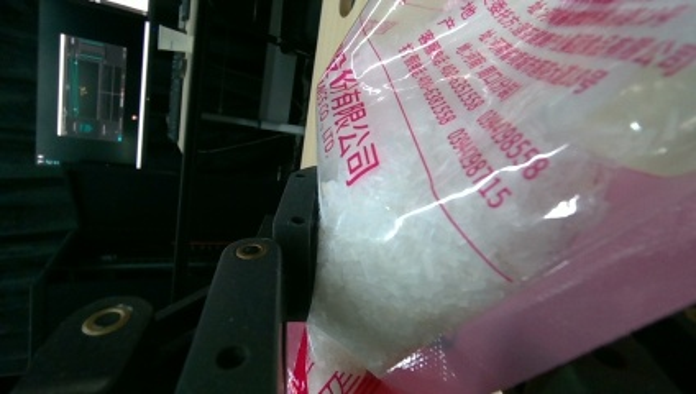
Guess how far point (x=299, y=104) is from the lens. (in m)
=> 1.86 m
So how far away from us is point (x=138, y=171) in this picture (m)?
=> 1.52 m
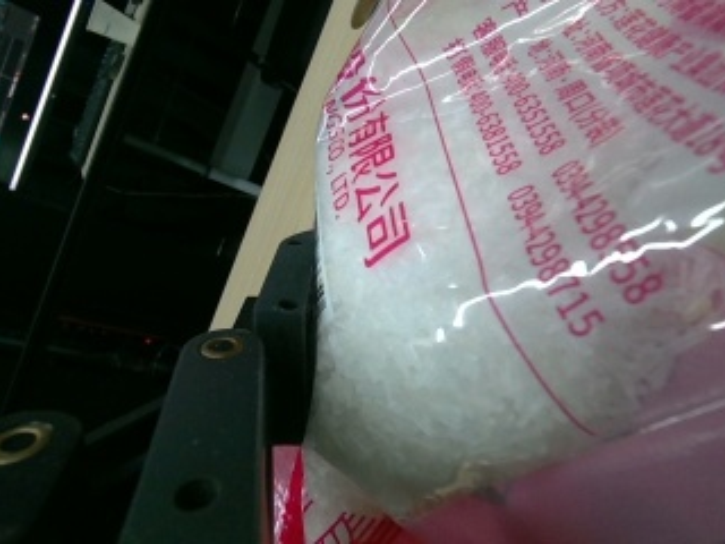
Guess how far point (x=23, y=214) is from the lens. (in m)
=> 1.45 m
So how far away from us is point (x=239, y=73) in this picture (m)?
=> 1.75 m
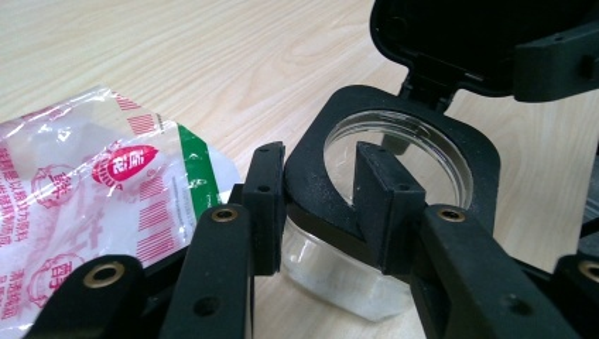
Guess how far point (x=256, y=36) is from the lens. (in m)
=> 0.30 m
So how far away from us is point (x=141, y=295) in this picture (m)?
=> 0.06 m
